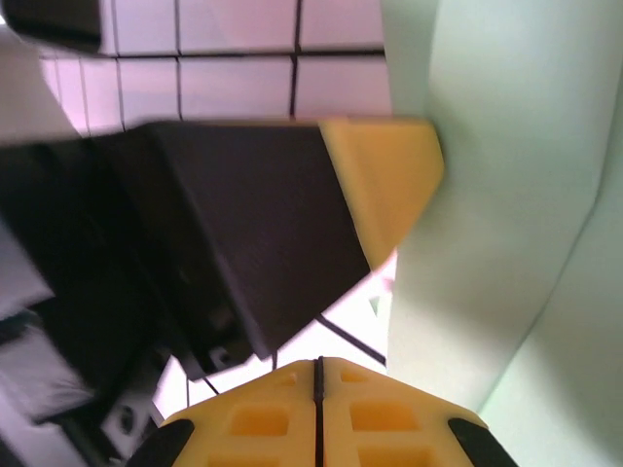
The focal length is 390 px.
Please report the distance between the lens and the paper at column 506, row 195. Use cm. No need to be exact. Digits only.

10

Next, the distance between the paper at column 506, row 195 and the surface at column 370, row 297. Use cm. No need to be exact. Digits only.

6

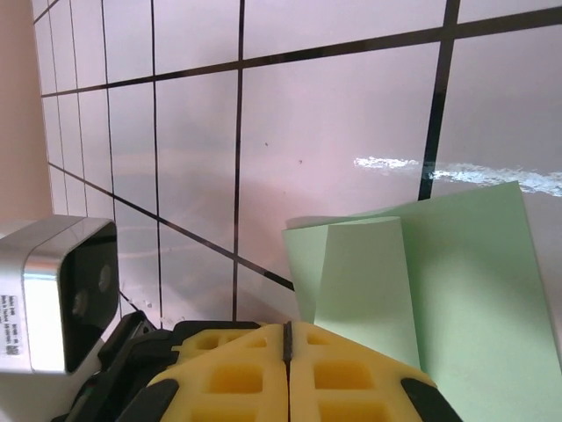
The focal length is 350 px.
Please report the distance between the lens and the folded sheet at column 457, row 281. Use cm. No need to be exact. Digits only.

11

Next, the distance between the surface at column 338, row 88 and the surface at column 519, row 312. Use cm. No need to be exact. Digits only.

9

